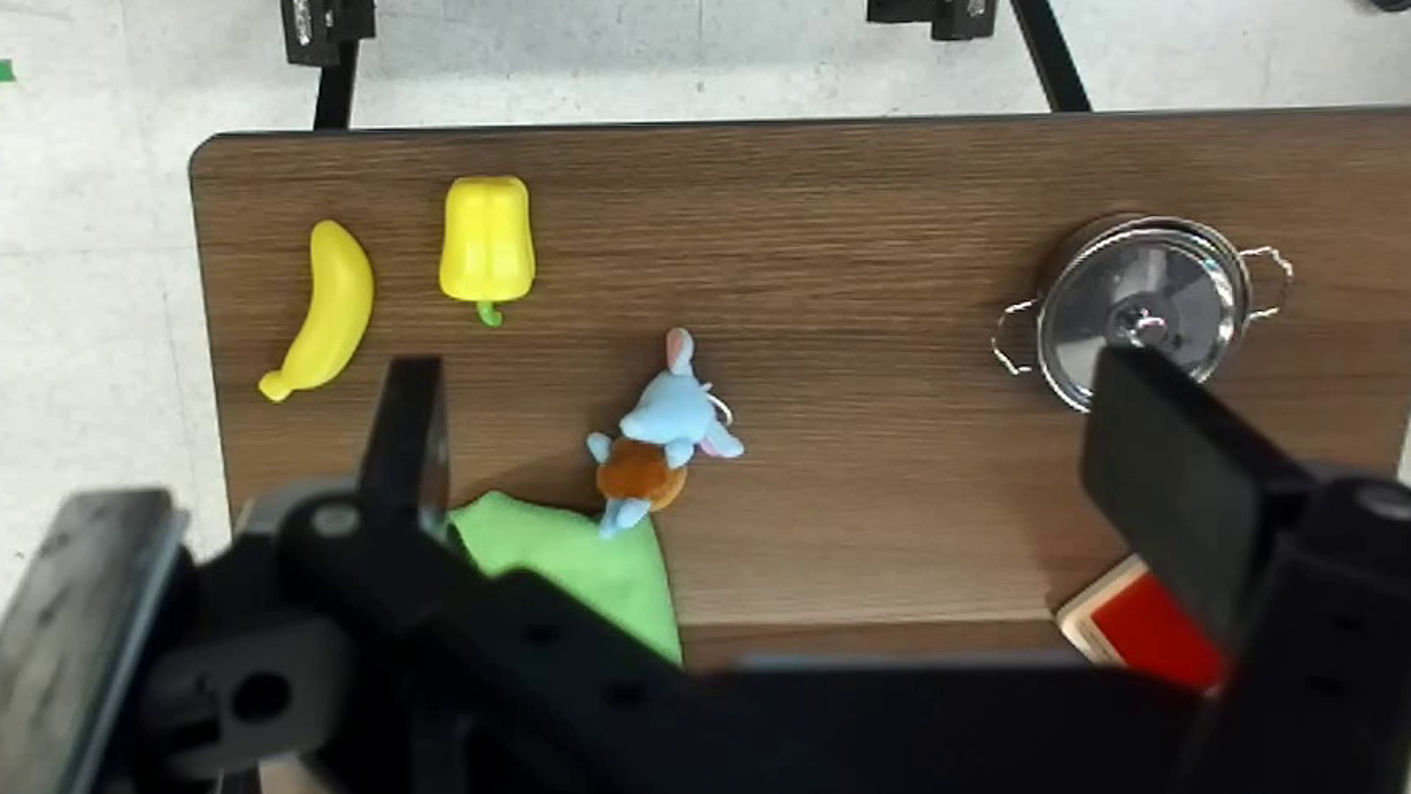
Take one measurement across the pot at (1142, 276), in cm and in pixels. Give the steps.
True span ~ 10.4 cm
Opposite edges: (1052, 388), (1218, 232)
Span in the image = sqrt((1218 - 1052)**2 + (388 - 232)**2) = 228 px
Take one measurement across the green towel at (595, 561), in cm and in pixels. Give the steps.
True span ~ 12.0 cm
Opposite edges: (473, 502), (669, 597)
Span in the image = sqrt((669 - 473)**2 + (597 - 502)**2) = 218 px
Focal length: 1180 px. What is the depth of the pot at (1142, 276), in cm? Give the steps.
Distance = focal length * true span / span in the image = 1180 * 10.4 / 228 = 53.8 cm
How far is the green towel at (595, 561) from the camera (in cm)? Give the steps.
Distance = focal length * true span / span in the image = 1180 * 12.0 / 218 = 65.0 cm
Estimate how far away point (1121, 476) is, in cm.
15.5
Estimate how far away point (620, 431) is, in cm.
62.6
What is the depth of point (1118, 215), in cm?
57.9
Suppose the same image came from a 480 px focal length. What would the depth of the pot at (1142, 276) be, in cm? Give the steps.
Distance = focal length * true span / span in the image = 480 * 10.4 / 228 = 21.9 cm
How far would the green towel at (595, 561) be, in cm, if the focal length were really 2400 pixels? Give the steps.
Distance = focal length * true span / span in the image = 2400 * 12.0 / 218 = 132.1 cm
